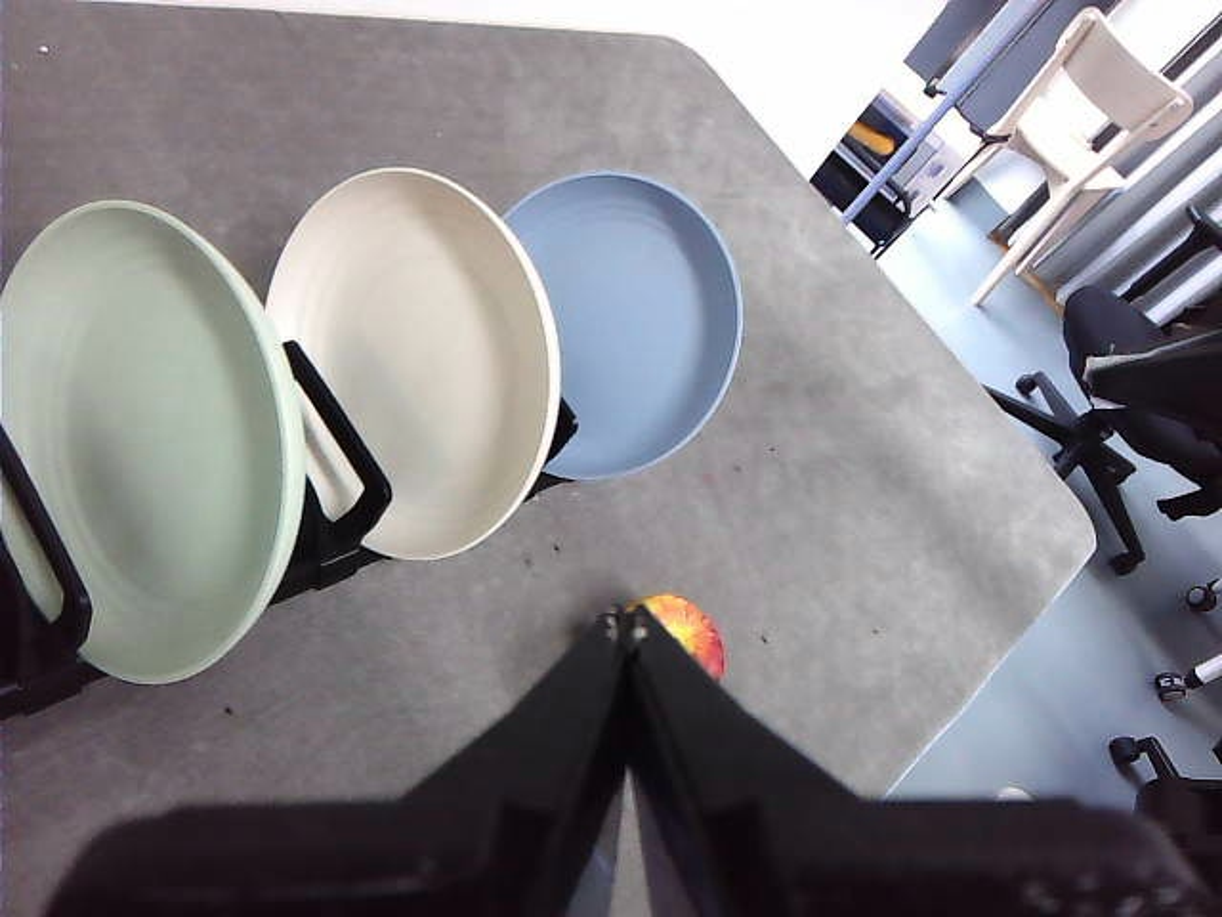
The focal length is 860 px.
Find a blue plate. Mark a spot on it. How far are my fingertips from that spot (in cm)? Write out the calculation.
Where the fingertips would meet: at (624, 634), depth ~ 13.3 cm
Blue plate: at (638, 272), depth ~ 57.1 cm
Ahead = object depth - fingertip depth = 57.1 - 13.3 = 43.8 cm
Right of the fingertips ~ 0.9 cm
Down from the fingertips ~ -15.1 cm
Straight-line distance = sqrt(ahead**2 + right**2 + down**2) = sqrt(43.8**2 + 0.9**2 + (-15.1)**2) = 46.3 cm
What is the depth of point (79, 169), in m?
0.557
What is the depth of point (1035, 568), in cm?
83.0
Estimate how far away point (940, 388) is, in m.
0.929
